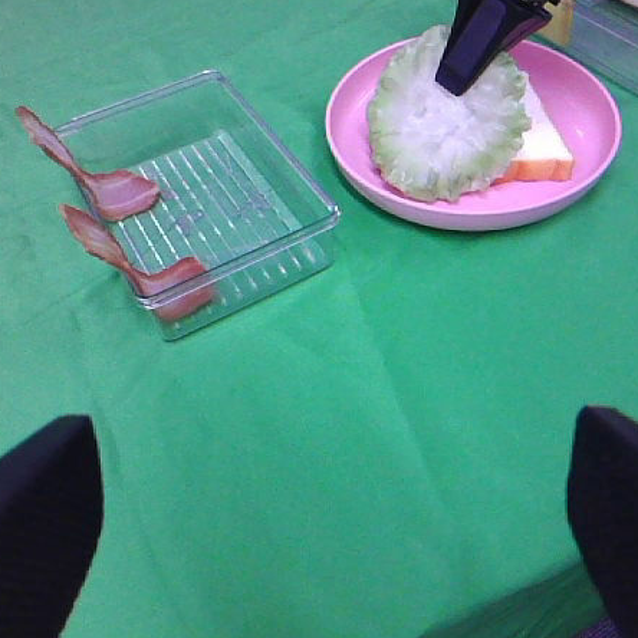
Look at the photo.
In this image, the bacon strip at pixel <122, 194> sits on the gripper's left.
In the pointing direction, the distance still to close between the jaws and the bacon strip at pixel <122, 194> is 40.5 centimetres.
